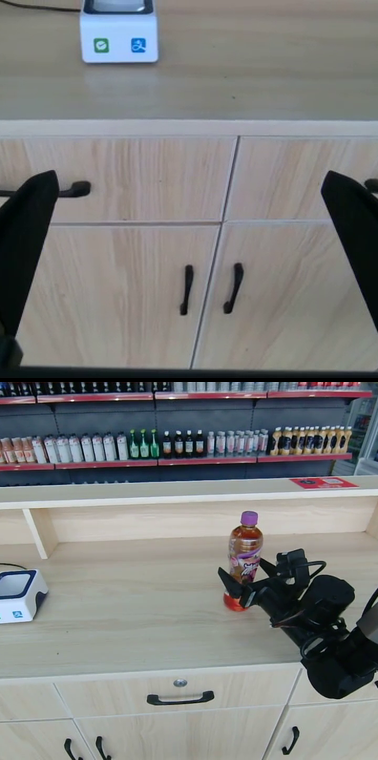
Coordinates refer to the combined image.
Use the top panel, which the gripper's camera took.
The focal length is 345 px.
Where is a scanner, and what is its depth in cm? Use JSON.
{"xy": [118, 32], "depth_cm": 40.4}
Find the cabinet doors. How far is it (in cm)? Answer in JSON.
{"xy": [147, 273], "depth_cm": 50.5}
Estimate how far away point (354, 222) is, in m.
0.106
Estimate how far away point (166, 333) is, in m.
0.642
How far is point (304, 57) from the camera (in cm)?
46.9
